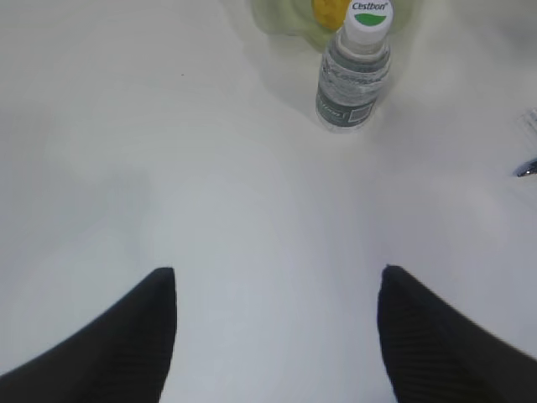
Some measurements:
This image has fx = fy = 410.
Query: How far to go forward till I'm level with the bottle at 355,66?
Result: about 24.2 cm
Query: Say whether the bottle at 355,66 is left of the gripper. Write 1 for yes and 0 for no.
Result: 0
